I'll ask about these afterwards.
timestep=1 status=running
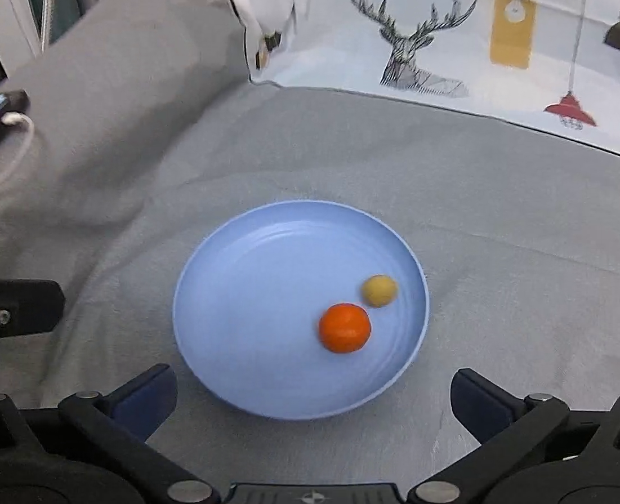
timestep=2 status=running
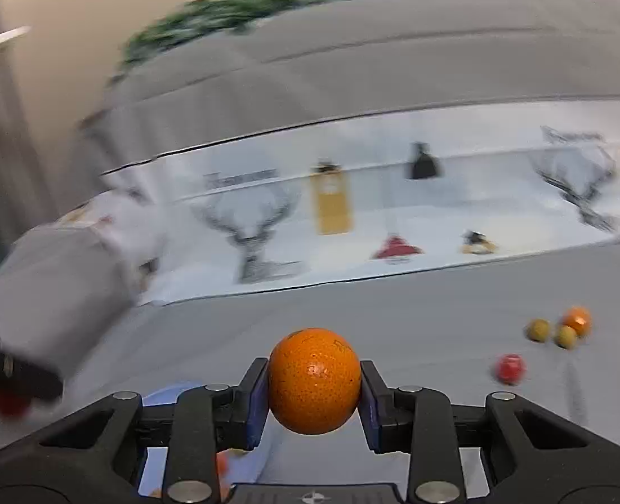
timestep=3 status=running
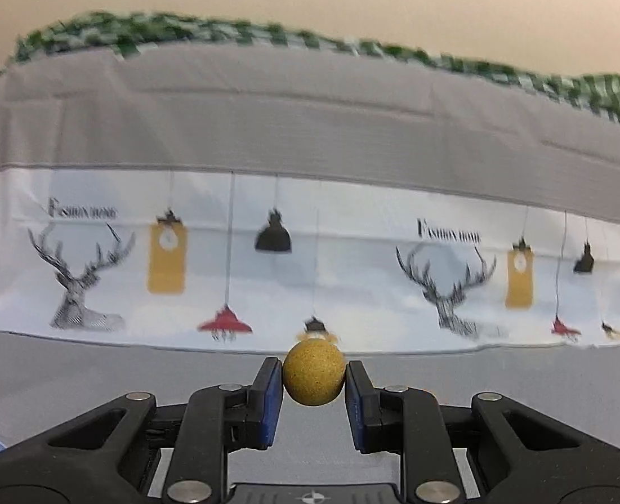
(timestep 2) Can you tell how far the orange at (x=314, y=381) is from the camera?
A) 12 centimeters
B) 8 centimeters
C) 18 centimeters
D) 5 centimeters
A

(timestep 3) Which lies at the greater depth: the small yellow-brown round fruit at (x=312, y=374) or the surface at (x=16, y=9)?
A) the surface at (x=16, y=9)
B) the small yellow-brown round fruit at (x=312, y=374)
A

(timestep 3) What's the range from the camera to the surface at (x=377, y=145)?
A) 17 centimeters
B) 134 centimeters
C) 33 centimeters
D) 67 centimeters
D

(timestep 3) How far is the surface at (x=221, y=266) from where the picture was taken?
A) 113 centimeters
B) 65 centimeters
B

